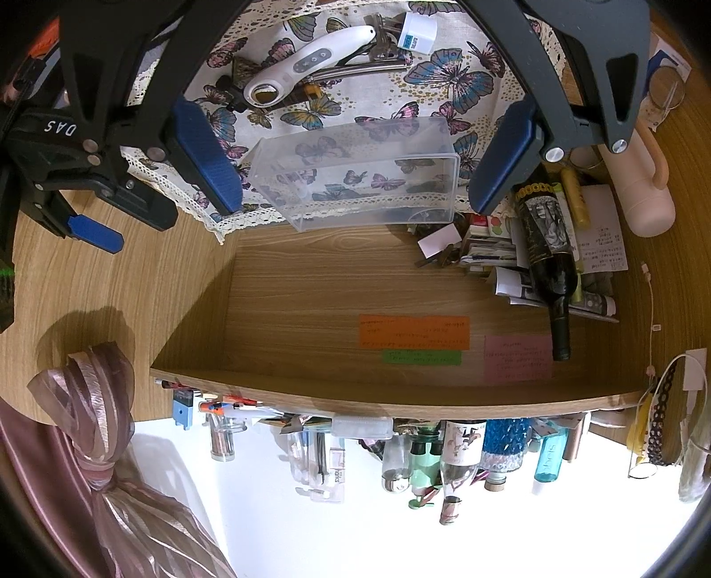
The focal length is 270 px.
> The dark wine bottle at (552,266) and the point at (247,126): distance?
0.440 m
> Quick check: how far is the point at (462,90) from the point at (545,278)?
0.252 m
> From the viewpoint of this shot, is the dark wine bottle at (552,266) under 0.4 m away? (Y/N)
Y
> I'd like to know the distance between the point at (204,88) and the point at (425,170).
0.334 m
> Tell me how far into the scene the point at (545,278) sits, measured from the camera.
0.292 m
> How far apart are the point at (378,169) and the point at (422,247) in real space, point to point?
0.151 m
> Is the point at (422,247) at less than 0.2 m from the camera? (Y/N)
N
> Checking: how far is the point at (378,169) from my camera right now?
0.394 m
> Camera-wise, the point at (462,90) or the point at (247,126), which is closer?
the point at (462,90)
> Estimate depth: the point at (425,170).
0.382 m
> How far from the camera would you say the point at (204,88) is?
0.219 m
